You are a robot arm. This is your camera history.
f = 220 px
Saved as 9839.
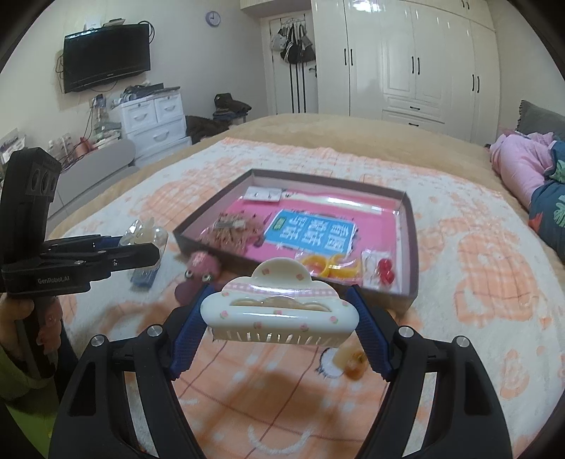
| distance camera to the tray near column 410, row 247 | 239 mm |
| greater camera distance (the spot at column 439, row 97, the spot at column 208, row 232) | the spot at column 439, row 97 |
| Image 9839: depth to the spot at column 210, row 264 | 236 mm |
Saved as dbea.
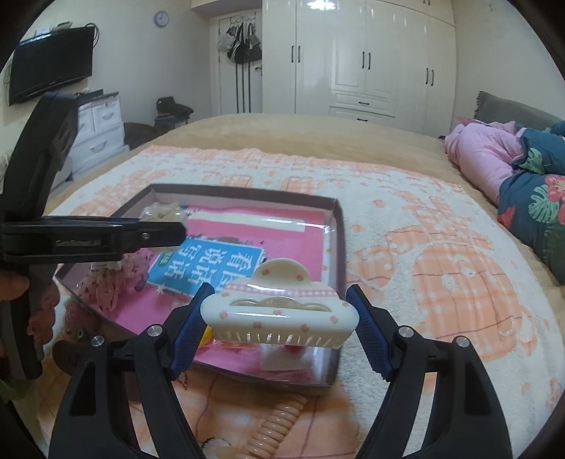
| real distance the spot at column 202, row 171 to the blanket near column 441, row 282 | 471 mm |
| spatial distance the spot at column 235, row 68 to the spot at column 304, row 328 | 3474 mm |
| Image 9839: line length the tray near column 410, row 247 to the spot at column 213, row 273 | 242 mm |
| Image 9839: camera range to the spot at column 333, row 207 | 360 mm |
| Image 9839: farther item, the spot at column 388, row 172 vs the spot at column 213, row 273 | the spot at column 388, row 172 |
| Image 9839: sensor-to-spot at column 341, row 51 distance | 1796 mm |
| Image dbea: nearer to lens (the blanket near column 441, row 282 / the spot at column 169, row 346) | the spot at column 169, row 346 |
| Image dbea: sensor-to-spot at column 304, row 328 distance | 89 mm |
